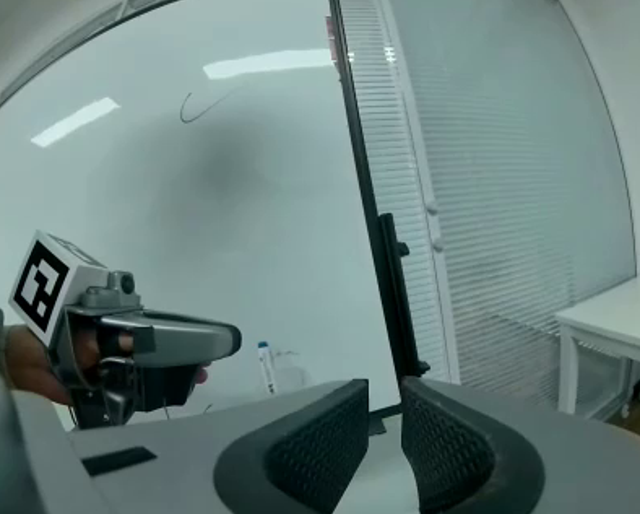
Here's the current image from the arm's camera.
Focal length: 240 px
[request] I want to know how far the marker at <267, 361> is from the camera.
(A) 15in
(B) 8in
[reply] (A)
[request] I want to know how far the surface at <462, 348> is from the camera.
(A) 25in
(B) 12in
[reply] (A)
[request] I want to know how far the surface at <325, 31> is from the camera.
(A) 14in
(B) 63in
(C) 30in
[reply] (A)
